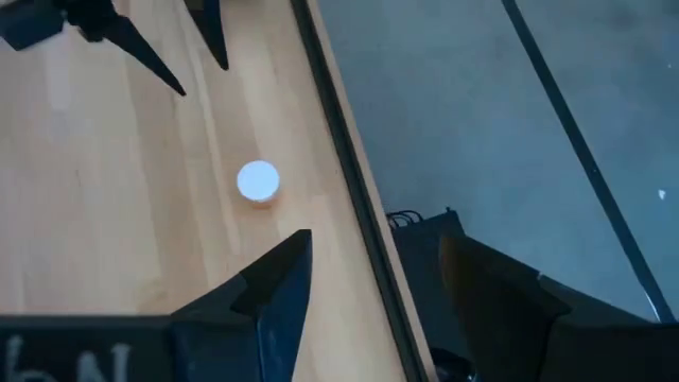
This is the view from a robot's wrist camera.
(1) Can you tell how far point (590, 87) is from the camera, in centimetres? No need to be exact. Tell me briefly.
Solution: Seen from the camera, point (590, 87) lies at a depth of 169 cm.
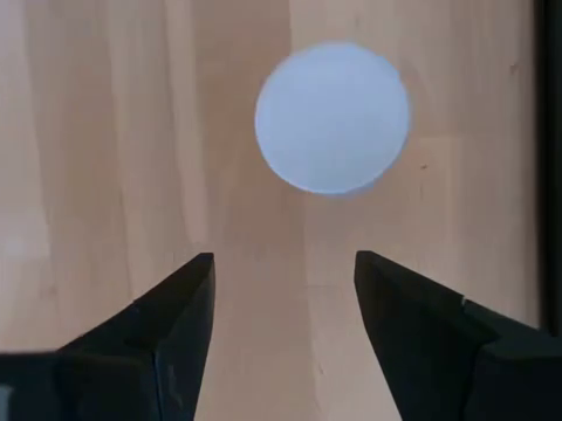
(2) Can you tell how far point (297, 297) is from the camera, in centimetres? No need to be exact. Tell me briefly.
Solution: Seen from the camera, point (297, 297) lies at a depth of 19 cm.
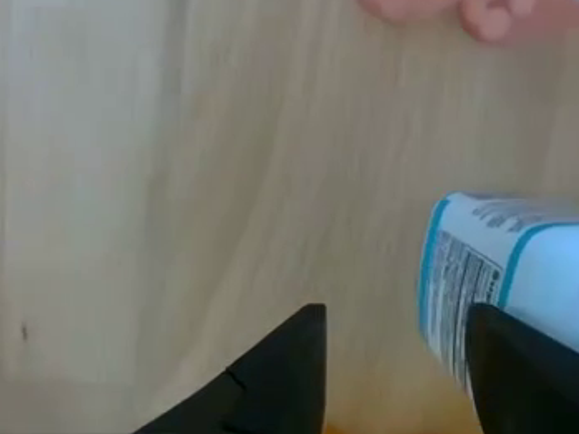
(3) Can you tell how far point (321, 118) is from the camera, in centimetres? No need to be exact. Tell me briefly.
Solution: Seen from the camera, point (321, 118) lies at a depth of 15 cm.
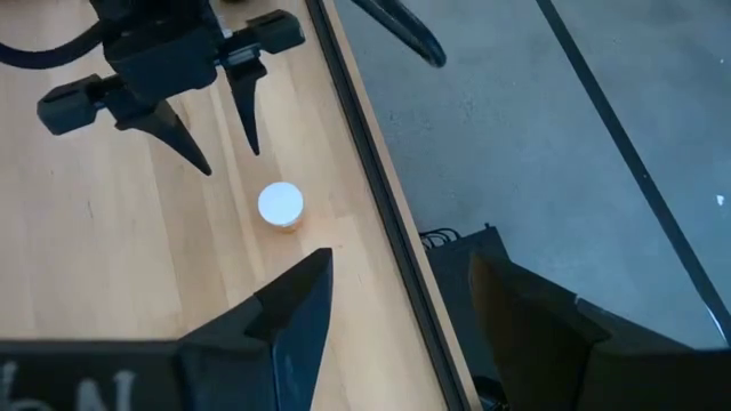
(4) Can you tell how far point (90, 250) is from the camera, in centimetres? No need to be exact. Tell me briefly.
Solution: Seen from the camera, point (90, 250) lies at a depth of 40 cm.
